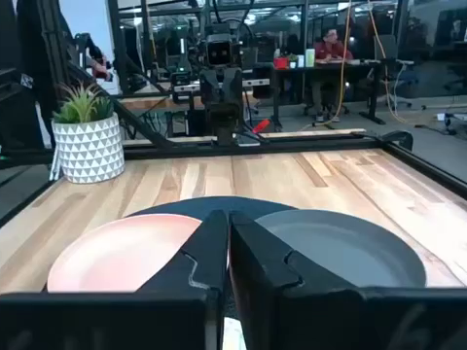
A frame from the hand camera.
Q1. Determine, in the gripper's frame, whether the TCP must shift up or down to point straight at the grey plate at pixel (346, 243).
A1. down

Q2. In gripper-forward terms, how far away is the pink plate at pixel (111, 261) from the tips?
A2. 228 mm

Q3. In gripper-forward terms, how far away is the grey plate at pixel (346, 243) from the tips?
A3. 242 mm

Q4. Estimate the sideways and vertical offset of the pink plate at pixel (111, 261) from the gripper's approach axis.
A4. left: 121 mm, down: 178 mm

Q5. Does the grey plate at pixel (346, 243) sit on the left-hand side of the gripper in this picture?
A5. no

